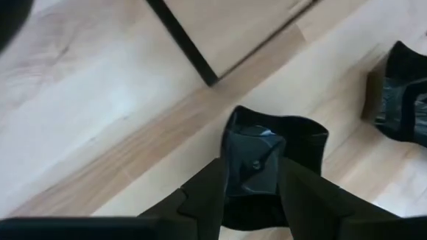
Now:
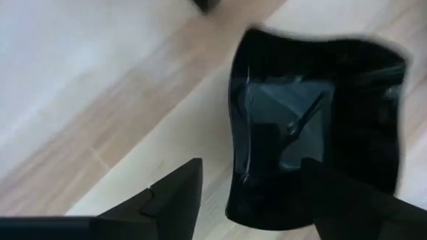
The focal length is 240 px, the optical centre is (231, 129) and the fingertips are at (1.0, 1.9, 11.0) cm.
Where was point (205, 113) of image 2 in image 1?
[200, 149]
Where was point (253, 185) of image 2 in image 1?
[228, 201]
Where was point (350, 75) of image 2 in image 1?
[295, 135]
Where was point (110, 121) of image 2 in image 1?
[137, 149]
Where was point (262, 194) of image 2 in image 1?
[235, 206]
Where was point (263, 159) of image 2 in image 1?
[237, 185]
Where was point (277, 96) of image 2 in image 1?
[249, 143]
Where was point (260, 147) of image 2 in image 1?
[235, 177]
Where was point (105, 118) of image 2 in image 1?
[134, 147]
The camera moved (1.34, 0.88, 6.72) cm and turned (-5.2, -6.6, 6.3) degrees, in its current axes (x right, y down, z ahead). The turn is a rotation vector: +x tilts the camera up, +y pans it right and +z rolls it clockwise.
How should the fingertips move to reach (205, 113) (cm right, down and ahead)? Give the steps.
Match in image 1: (200, 149)
Lens distortion: small
Without the rotation = (200, 149) rotated by (5.2, 6.6, -6.3) degrees = (229, 129)
Shift in x = 229 - 205 = 24 px
Pixels from centre = 229 - 231 = -2 px
Depth = (focal length × move right - pixels from centre × move ahead) / shift = (240 × 1.34 - (-2) × 6.72) / 24 = (321.6 - (-13.44)) / 24 = 335.04 / 24 = 14.0 cm
Right of the camera = (x - centre x) × depth / focal length = (205 - 231) × 14.0 / 240 = -1.5 cm
Down from the camera = (y - centre y) × depth / focal length = (113 - 129) × 14.0 / 240 = -0.9 cm
From the fingertips = (right, down, depth) - fingertips = (-1.5, -0.9, 14.0) - (1.0, 1.9, 11.0) = (-2.5, -2.8, 3.0) cm
Between the fingers? no
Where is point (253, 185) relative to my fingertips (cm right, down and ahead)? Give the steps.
Match in image 1: (228, 201)
Lens distortion: small
Without the rotation = (228, 201) rotated by (5.2, 6.6, -6.3) degrees = (262, 177)
Shift in x = 262 - 253 = 9 px, too small to triangulate
Depth by eye ≈ 10.6 cm
Right of the camera = (x - centre x) × depth / focal length = (253 - 231) × 10.6 / 240 = 1.0 cm
Down from the camera = (y - centre y) × depth / focal length = (185 - 129) × 10.6 / 240 = 2.5 cm
From the fingertips = (right, down, depth) - fingertips = (1.0, 2.5, 10.6) - (1.0, 1.9, 11.0) = (0.0, 0.6, -0.4) cm
Between the fingers? yes
